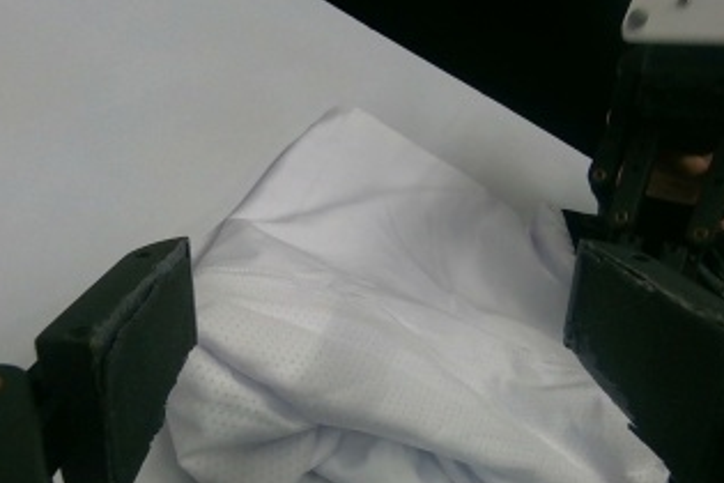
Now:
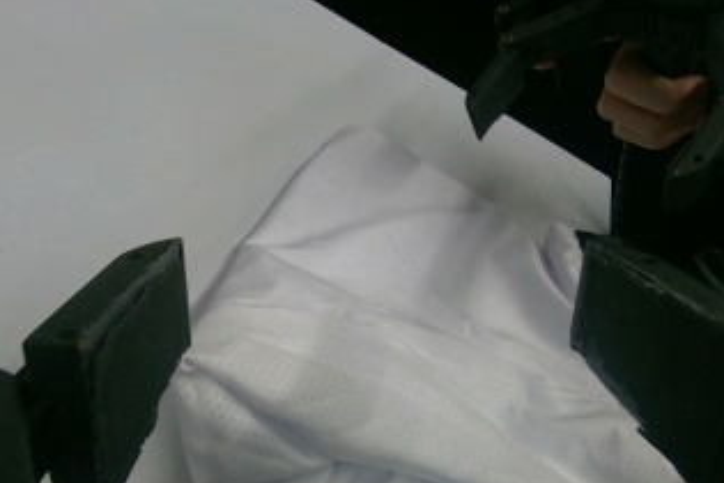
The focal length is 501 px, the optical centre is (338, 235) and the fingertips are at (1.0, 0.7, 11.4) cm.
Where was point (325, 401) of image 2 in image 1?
[307, 365]
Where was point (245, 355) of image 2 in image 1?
[226, 318]
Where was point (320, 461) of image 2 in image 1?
[302, 424]
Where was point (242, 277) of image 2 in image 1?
[226, 247]
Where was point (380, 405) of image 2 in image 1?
[363, 371]
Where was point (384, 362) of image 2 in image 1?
[369, 331]
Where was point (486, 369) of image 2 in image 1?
[471, 341]
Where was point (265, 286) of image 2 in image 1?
[249, 256]
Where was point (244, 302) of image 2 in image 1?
[227, 270]
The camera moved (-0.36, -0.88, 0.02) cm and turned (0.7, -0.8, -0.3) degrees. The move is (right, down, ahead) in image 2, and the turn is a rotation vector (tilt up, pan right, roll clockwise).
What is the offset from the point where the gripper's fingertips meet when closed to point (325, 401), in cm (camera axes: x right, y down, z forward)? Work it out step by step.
Same point in image 1: (307, 365)
Lens distortion: small
With the camera's turn undone = (307, 365) rotated by (-0.7, 0.8, 0.3) degrees = (313, 371)
Shift in y = 371 - 401 = -30 px
Pixels from centre = 371 - 235 = 136 px
Depth = (focal length * move down - pixels from centre * move ahead) / shift = (501 * (-0.88) - 136 * 0.02) / (-30) = (-440.88 - 2.72) / (-30) = -443.6 / (-30) = 14.8 cm
Right of the camera = (x - centre x) * depth / focal length = (325 - 338) * 14.8 / 501 = -0.4 cm
Down from the camera = (y - centre y) * depth / focal length = (401 - 235) * 14.8 / 501 = 4.9 cm
Offset = (right, down, depth) - fingertips = (-0.4, 4.9, 14.8) - (1.0, 0.7, 11.4) = (-1.4, 4.2, 3.4) cm
Would closing now pinch that exact spot? no
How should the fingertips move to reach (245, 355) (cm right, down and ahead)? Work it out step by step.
Same point in image 1: (226, 318)
Lens distortion: small
With the camera's turn undone = (226, 318) rotated by (-0.7, 0.8, 0.3) degrees = (233, 323)
Shift in y = 323 - 355 = -32 px
Pixels from centre = 323 - 235 = 88 px
Depth = (focal length * move down - pixels from centre * move ahead) / shift = (501 * (-0.88) - 88 * 0.02) / (-32) = (-440.88 - 1.76) / (-32) = -442.64 / (-32) = 13.8 cm
Right of the camera = (x - centre x) * depth / focal length = (245 - 338) * 13.8 / 501 = -2.6 cm
Down from the camera = (y - centre y) * depth / focal length = (355 - 235) * 13.8 / 501 = 3.3 cm
Offset = (right, down, depth) - fingertips = (-2.6, 3.3, 13.8) - (1.0, 0.7, 11.4) = (-3.6, 2.6, 2.4) cm
Would closing now pinch that exact spot? no
